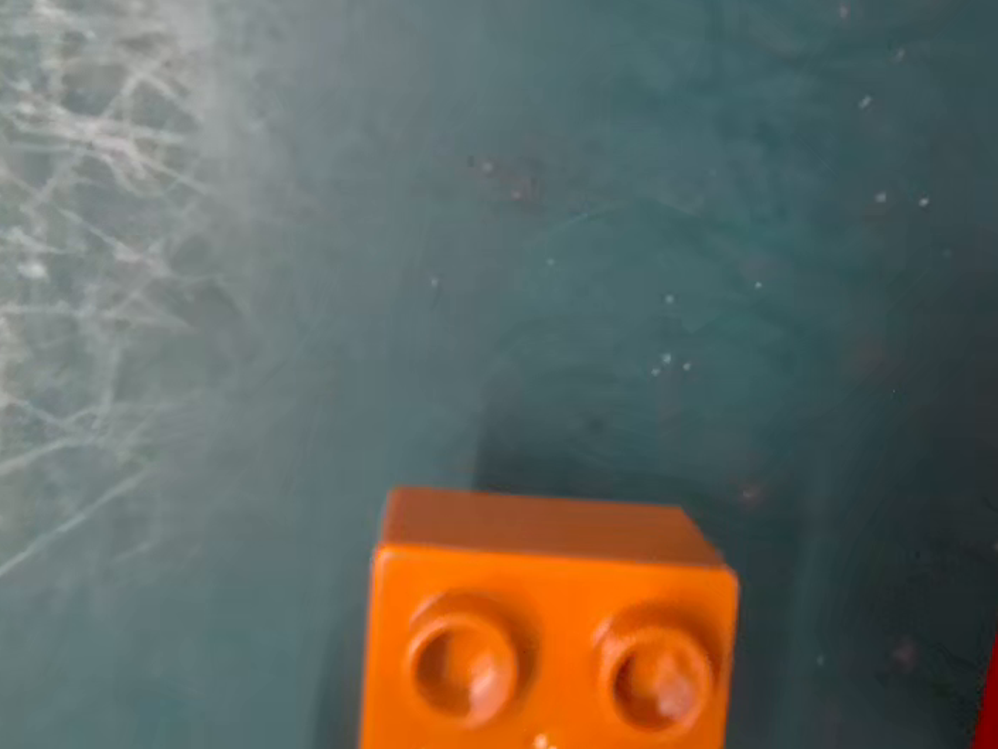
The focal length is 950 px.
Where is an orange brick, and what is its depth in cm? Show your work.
Position in the image: (549, 627)
Opposite edges: (363, 711), (722, 739)
Span in the image = √((722 − 363)² + (739 − 711)²) = 360 px
Physical span ≈ 3.1 cm
Distance from the camera = focal length × physical span ÷ span in the image = 950 × 3.1 ÷ 360 = 8.2 cm
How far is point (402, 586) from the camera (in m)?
0.082
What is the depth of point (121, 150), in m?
0.116
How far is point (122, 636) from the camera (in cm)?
12.1
